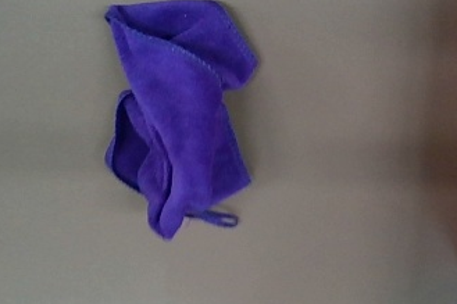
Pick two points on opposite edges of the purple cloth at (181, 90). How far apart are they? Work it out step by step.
Physical size ≈ 15.6 cm
Opposite edges: (181, 0), (181, 222)
Size in the image = 222 - 0 = 222 px
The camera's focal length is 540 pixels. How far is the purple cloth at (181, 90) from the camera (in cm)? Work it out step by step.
Distance = focal length · physical size / size in the image = 540 · 15.6 / 222 = 37.9 cm
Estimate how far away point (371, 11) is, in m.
0.379
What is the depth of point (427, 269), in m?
0.487
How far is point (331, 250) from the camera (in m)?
0.479
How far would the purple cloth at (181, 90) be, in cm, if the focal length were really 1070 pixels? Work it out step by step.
Distance = focal length · physical size / size in the image = 1070 · 15.6 / 222 = 75.2 cm
